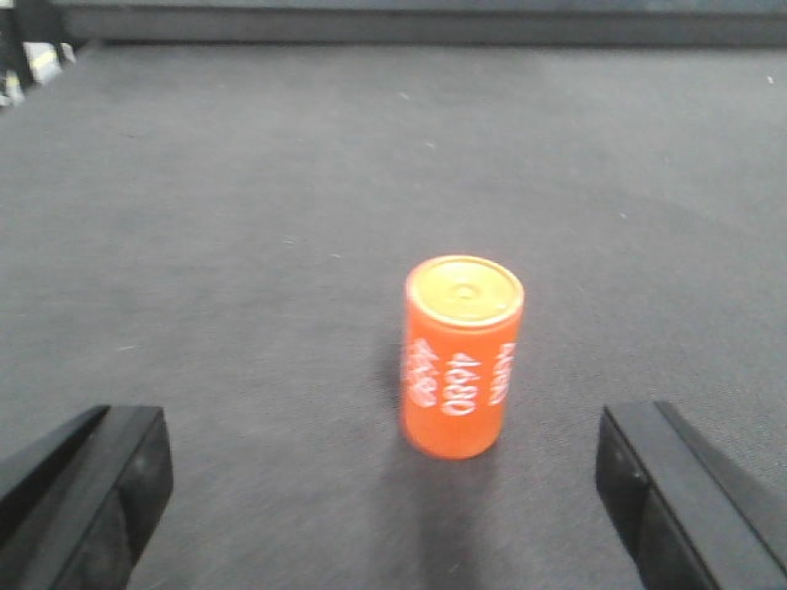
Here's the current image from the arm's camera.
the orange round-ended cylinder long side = 3.5 inches.
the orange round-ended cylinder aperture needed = 1.7 inches.
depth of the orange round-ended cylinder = 9.3 inches.
